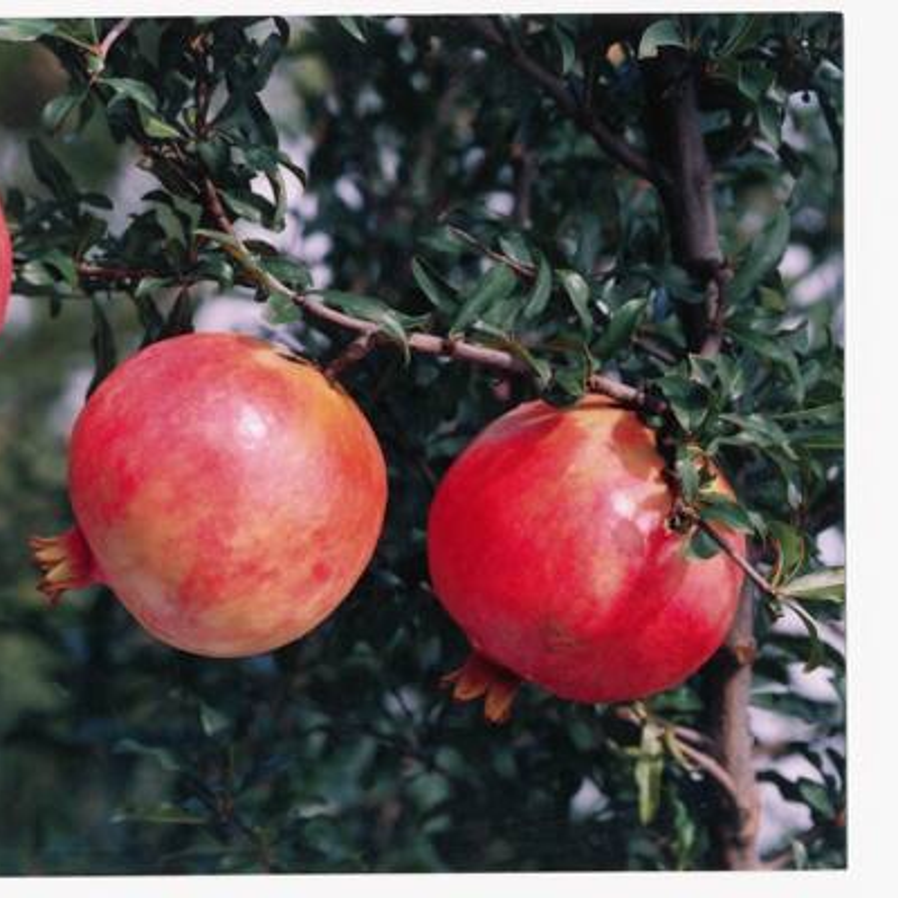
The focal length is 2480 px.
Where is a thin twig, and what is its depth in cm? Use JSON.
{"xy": [414, 340], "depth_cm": 67.9}
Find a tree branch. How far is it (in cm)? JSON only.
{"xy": [708, 337], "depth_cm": 73.6}
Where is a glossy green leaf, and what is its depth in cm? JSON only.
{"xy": [759, 257], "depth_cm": 71.8}
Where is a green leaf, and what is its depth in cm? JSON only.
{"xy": [649, 773], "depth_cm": 76.7}
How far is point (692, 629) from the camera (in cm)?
67.2
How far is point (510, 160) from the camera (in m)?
0.877
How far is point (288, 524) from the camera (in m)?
0.644
